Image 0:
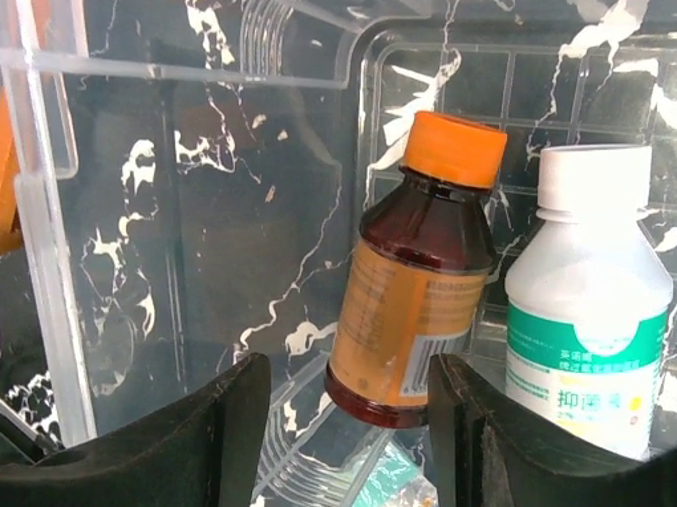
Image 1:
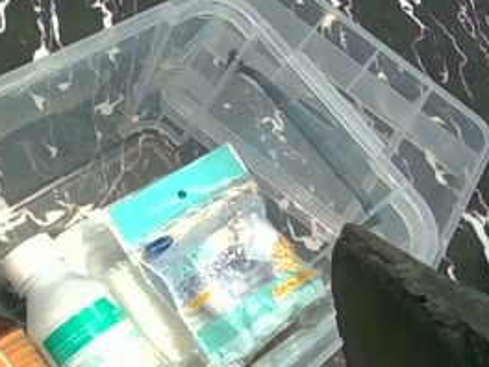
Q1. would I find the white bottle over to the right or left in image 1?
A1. left

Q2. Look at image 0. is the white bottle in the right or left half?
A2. right

